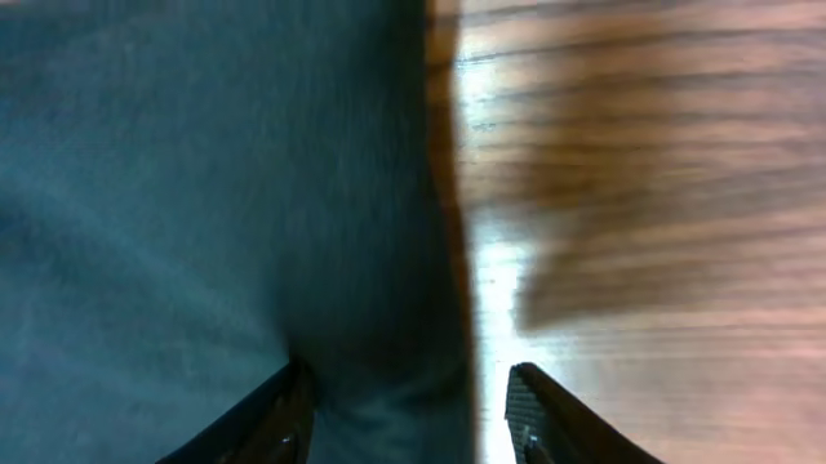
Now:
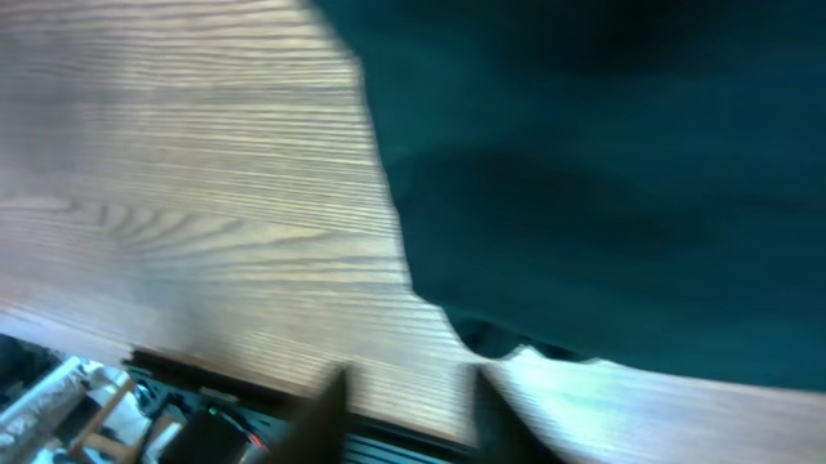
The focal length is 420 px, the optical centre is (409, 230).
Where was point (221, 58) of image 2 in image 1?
out of view
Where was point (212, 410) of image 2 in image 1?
out of view
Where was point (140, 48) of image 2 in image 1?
out of view
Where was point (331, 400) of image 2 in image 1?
on the gripper
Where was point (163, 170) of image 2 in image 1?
out of view
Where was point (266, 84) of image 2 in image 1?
out of view
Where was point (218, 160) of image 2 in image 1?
out of view
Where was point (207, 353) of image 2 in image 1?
out of view
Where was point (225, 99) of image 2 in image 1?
out of view
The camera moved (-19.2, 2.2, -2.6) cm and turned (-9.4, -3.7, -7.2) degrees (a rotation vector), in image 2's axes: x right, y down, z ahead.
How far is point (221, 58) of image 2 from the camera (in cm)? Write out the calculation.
In image 1: out of view, so can't triangulate
Estimated depth ≈ 22.3 cm
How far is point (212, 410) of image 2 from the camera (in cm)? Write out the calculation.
In image 1: out of view, so can't triangulate
Estimated depth ≈ 41.4 cm
